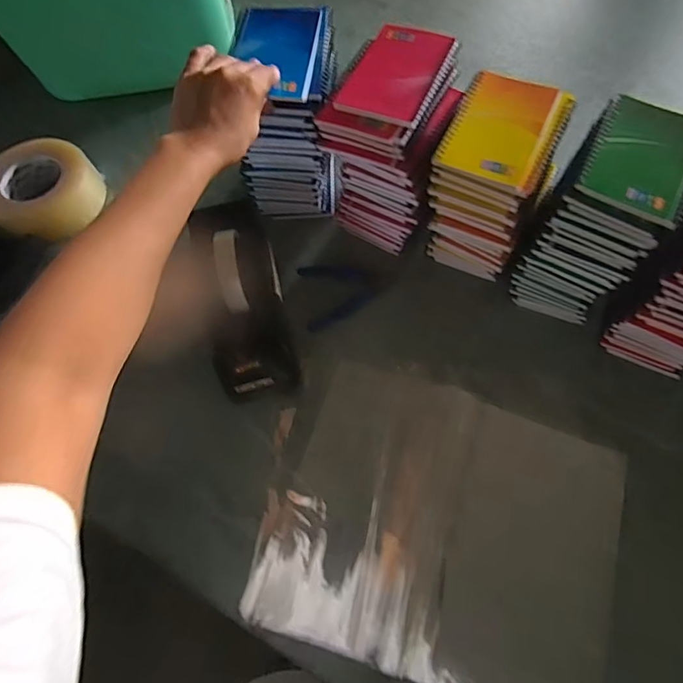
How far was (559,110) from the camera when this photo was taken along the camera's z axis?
0.41 m

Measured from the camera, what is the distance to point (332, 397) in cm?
52.8

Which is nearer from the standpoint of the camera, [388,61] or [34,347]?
[34,347]

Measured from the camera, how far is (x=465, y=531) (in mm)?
477

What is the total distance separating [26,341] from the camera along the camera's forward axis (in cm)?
28.1

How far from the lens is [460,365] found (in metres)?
0.51

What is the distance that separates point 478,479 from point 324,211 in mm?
378

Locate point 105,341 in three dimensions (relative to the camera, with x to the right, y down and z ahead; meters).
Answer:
(-0.143, -0.002, 0.310)

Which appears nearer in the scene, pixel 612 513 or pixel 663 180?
pixel 663 180

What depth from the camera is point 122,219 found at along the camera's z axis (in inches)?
13.10

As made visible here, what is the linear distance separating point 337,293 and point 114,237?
0.28 m

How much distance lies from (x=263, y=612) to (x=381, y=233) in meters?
0.40

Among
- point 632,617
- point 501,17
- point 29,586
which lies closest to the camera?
point 29,586

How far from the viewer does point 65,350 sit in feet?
0.95

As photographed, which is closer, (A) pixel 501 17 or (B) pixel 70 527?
(B) pixel 70 527

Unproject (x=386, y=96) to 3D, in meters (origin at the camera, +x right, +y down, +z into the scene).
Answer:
(0.045, -0.234, 0.427)

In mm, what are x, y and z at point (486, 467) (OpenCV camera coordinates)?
(155, 130, 491)

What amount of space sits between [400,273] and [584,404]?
0.843 feet

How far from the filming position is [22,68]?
2.361 feet

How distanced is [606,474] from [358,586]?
0.867ft

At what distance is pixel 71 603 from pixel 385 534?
29.0 cm

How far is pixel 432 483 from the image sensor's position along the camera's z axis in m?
0.48

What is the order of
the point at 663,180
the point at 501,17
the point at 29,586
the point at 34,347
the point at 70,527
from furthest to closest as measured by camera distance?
1. the point at 501,17
2. the point at 663,180
3. the point at 34,347
4. the point at 70,527
5. the point at 29,586
